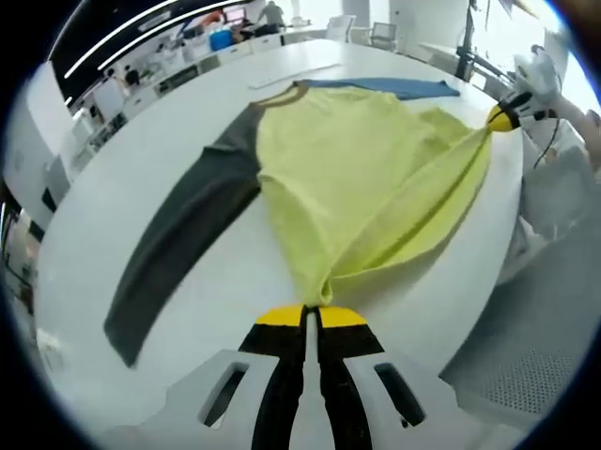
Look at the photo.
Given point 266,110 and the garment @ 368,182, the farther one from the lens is point 266,110.
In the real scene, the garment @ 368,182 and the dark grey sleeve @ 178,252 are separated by 220 mm, point to point.
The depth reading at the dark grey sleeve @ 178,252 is 183 mm.
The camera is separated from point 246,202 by 211 mm.
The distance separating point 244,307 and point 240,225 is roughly 83 mm.
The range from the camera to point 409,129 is 241 mm.
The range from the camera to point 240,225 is 196 mm.
